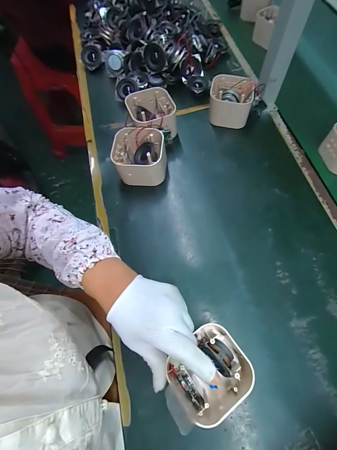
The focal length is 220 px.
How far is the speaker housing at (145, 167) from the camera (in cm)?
41.2
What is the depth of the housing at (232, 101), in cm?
47.1
